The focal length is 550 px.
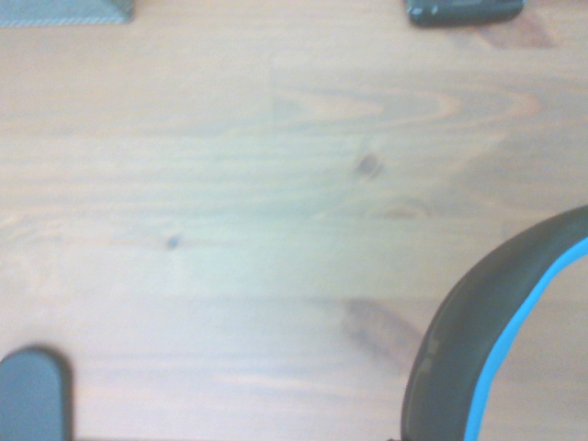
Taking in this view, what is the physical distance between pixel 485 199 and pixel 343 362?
11.5 centimetres

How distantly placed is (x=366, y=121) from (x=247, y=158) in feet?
0.216

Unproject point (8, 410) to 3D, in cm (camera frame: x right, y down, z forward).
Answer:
(-15.4, 10.2, 30.3)

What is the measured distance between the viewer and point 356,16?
0.294 metres

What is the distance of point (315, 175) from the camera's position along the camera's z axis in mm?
297

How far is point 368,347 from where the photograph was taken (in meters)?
0.300

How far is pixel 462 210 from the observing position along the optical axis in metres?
0.295

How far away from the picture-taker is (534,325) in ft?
0.975

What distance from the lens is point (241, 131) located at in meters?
0.298

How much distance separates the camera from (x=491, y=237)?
0.295 m

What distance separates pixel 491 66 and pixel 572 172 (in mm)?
69

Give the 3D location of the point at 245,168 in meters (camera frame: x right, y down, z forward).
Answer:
(-0.026, -0.029, 0.298)

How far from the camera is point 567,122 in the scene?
29.1 cm

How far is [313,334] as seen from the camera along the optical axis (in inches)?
11.87

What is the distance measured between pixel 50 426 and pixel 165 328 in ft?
0.264

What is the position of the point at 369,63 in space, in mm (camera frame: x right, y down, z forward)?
(40, -83, 293)

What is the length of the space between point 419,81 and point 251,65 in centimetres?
8.9
